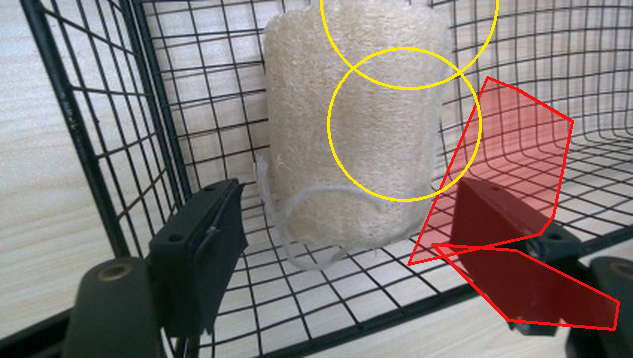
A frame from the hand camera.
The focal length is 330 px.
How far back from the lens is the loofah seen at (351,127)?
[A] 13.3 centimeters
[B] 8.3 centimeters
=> [B]
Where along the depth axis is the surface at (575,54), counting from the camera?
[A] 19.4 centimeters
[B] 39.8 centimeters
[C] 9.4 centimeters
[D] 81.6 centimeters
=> [A]
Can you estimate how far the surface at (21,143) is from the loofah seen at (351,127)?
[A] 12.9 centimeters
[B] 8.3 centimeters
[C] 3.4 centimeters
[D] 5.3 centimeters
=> [A]
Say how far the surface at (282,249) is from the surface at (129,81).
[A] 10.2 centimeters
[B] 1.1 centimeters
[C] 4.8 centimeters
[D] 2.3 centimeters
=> [A]
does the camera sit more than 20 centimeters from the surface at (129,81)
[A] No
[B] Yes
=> [A]
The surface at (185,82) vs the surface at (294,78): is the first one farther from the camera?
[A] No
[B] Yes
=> [B]
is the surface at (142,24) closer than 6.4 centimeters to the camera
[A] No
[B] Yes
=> [A]
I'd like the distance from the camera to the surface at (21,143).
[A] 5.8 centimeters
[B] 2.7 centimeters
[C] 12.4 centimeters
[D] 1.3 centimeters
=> [C]
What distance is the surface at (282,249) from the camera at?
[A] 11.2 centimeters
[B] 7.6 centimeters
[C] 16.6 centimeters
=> [C]
